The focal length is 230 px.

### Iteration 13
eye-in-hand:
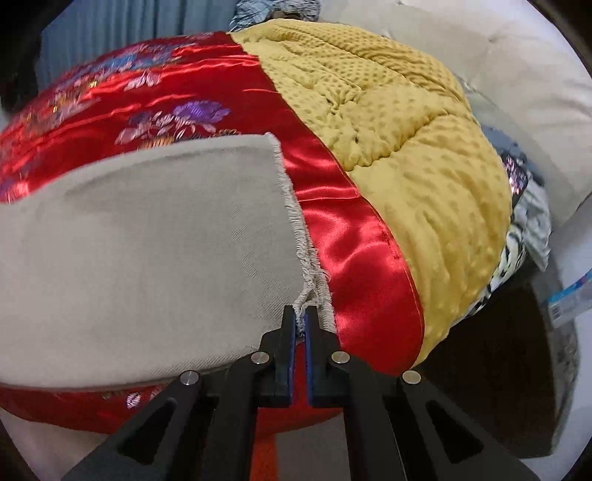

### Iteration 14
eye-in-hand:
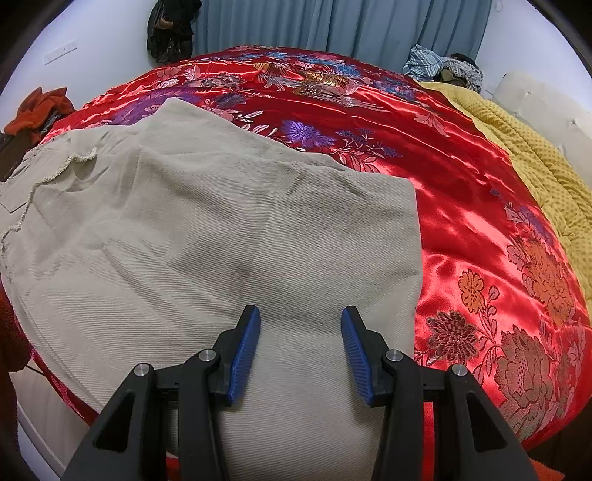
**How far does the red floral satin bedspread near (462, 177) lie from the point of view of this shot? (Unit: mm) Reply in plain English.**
Looking through the camera, the red floral satin bedspread near (462, 177) is about 226 mm away.

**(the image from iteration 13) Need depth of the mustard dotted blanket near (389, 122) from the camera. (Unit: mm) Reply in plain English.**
Looking through the camera, the mustard dotted blanket near (389, 122) is about 221 mm away.

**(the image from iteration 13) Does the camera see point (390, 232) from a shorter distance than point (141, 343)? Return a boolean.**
False

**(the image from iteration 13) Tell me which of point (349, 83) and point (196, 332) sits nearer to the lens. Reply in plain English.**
Checking point (349, 83) against point (196, 332), the one with less depth is point (196, 332).

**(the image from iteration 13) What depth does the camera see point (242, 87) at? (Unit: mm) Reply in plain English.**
The z-distance from the camera to point (242, 87) is 276 mm.

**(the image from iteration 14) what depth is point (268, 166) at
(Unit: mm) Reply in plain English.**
Seen from the camera, point (268, 166) lies at a depth of 160 mm.

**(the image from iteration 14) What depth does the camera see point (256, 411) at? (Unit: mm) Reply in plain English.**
Seen from the camera, point (256, 411) lies at a depth of 74 mm.

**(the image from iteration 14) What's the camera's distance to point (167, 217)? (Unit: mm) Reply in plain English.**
In camera coordinates, point (167, 217) has a depth of 132 mm.

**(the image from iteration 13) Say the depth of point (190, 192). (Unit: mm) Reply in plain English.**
The range from the camera to point (190, 192) is 135 mm.

